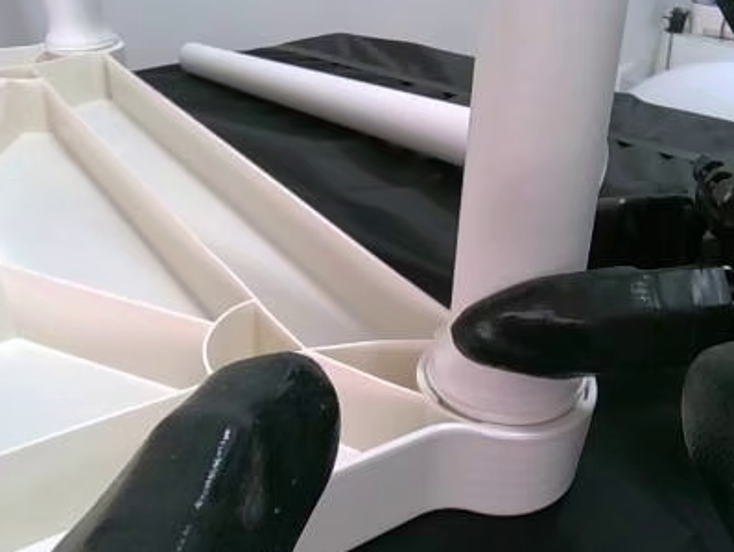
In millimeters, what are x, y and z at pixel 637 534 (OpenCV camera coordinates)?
(73, 70, 194)

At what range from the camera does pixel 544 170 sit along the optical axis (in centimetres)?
17.0

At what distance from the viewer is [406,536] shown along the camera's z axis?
194 mm

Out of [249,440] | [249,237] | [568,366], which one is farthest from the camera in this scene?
[249,237]

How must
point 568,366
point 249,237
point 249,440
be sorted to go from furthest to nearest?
point 249,237 > point 568,366 > point 249,440

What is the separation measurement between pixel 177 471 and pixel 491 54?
130 millimetres

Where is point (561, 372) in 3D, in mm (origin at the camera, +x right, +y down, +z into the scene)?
(44, 22, 165)

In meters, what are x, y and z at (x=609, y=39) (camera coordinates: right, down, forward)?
(0.053, -0.052, 0.164)

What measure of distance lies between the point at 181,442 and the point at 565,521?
0.154m

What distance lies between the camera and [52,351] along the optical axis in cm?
24.0

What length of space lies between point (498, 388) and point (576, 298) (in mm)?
34

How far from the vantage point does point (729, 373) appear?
0.087 meters

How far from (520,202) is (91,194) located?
241 mm

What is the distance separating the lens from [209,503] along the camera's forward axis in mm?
65

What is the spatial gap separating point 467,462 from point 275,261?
0.434 feet

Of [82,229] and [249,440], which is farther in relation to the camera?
[82,229]

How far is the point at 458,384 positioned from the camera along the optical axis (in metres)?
0.190

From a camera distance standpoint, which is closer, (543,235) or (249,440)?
(249,440)

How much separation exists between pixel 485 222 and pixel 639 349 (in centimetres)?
4.6

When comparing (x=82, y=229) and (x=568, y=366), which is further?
(x=82, y=229)

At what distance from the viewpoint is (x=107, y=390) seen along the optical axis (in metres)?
0.225

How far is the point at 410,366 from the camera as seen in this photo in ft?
0.739

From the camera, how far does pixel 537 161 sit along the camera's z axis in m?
0.170
